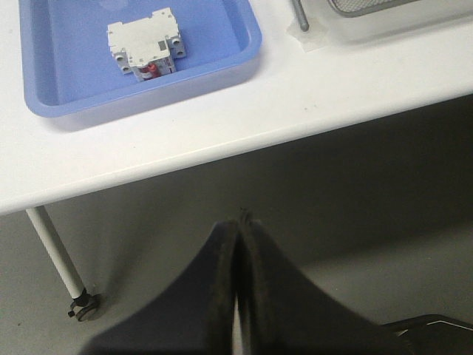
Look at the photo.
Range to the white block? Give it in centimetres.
38.2 centimeters.
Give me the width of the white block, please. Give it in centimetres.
7.4 centimeters.
